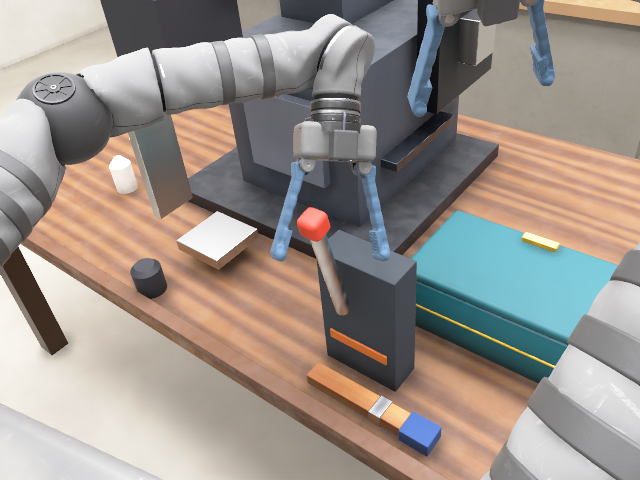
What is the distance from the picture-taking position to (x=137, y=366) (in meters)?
2.086

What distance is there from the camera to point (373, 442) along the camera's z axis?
89.5 cm

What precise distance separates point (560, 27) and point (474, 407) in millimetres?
2197

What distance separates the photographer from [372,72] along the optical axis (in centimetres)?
110.0

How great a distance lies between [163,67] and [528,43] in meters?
2.457

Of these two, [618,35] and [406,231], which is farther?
[618,35]

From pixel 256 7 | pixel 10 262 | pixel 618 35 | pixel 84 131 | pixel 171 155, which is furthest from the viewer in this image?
pixel 256 7

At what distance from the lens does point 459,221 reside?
3.620 ft

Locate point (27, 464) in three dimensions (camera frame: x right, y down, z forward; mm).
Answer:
(-162, 125, 335)

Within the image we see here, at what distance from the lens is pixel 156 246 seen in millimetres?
1330

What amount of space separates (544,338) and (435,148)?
0.642 meters

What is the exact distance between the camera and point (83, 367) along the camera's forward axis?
2.103 m

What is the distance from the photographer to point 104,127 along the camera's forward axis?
0.648 meters

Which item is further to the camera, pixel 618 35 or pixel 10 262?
pixel 618 35

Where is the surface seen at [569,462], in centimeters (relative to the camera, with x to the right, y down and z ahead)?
(9.7, 8.6, 23.3)

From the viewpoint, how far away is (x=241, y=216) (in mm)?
1340

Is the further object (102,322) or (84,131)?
(102,322)

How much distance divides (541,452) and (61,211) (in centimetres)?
142.8

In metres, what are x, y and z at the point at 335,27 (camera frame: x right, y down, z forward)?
(0.019, -0.257, 0.730)

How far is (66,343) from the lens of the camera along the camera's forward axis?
7.185 ft

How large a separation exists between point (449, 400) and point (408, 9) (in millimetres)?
821

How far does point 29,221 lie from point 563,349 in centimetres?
73.2

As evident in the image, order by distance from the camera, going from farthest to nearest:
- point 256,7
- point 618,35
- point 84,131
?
1. point 256,7
2. point 618,35
3. point 84,131
